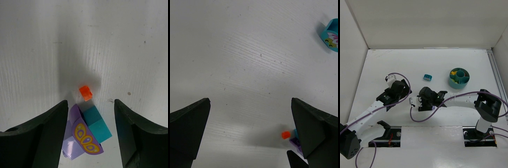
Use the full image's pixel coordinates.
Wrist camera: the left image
Okay, and how long is the orange brick at pixel 85,93?
A: 1.8 centimetres
B: 6.8 centimetres
C: 3.5 centimetres
Answer: A
What does the orange brick at pixel 85,93 measure across?
Answer: 1.2 centimetres.
